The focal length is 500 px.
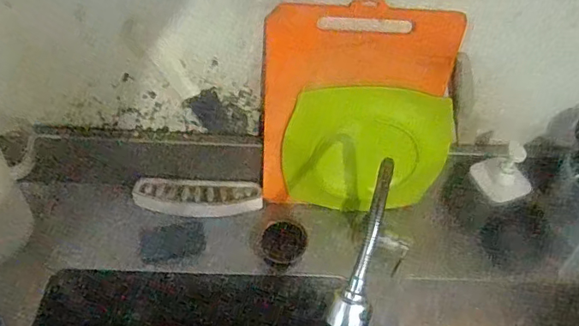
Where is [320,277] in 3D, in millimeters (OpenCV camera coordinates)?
(49, 178, 776)

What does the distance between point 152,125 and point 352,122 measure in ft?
1.050

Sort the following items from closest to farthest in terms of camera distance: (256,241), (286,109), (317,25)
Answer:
(317,25), (286,109), (256,241)

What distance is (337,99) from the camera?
725 millimetres

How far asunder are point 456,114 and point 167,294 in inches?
20.54

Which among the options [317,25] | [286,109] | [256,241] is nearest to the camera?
[317,25]

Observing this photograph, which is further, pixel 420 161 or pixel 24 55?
pixel 420 161

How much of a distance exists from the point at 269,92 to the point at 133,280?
0.354m

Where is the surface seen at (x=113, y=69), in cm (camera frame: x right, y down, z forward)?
(-25.7, -13.7, 73.0)

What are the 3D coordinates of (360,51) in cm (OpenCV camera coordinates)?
(9.6, -15.1, 68.0)

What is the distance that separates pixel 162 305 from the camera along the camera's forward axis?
0.763 m

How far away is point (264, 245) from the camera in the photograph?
2.646ft

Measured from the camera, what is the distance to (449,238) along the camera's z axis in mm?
859

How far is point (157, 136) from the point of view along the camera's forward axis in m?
0.820

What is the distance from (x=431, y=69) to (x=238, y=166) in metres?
0.353

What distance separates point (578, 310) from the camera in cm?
94.5

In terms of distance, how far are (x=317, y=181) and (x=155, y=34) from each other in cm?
33.0

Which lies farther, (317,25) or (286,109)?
(286,109)

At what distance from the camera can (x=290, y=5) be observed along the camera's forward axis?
64.4 cm

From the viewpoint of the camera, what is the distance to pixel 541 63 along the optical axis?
73.8 cm

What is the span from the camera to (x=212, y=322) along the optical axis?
76.5 centimetres

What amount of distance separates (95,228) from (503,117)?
0.678m
